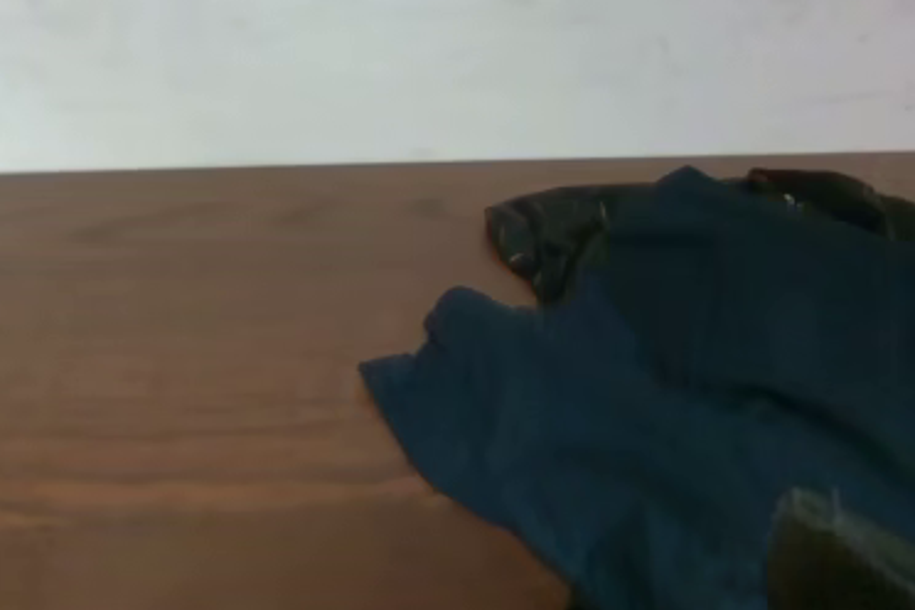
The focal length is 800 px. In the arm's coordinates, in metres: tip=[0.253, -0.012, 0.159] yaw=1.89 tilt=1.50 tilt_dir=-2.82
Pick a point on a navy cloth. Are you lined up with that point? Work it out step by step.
Navy cloth: at (776, 352)
Spot straight below the gripper: below the image
Gap right in the image ~ 0.171 m
Gap up in the image ~ 0.216 m
Image right, in the arm's axes = (cos(yaw), sin(yaw)) = (cos(1.89), sin(1.89)) = (-0.314, 0.949)
Image up, in the arm's axes = (-sin(yaw), cos(yaw)) = (-0.949, -0.314)
Move = gap right * image right + gap up * image up = 0.171 * (-0.314, 0.949) + 0.216 * (-0.949, -0.314) = (-0.259, 0.094) m
New position = tip + move = (0.253, -0.012) + (-0.259, 0.094) = (-0.006, 0.082) m
Distance to move = sqrt((-0.259)**2 + 0.094**2) = 0.276 m
Lined up (within 0.02 m)? 0.276 >= 0.02, so no
